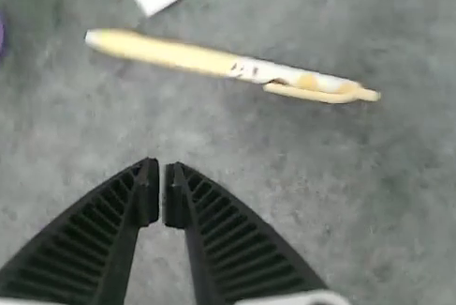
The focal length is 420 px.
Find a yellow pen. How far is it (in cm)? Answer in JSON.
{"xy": [222, 64], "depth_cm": 21.2}
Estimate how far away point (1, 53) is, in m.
0.20
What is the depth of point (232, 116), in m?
0.22
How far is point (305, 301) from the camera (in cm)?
7.5
